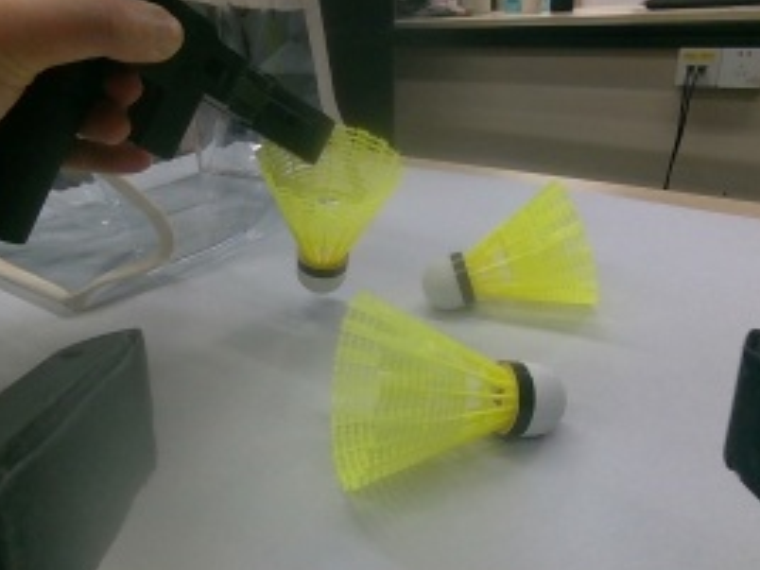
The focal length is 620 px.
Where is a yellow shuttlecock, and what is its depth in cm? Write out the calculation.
Pixel: (330, 211)
Edge pixels: (287, 220), (397, 181)
Size in pixels = sqrt((397 - 287)^2 + (220 - 181)^2) = 117 px
Physical size: about 5.5 cm
Depth = focal length * physical size / size in pixels = 620 * 5.5 / 117 = 29.1 cm
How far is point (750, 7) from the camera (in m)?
1.273
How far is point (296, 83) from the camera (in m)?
0.421
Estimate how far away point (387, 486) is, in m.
0.204
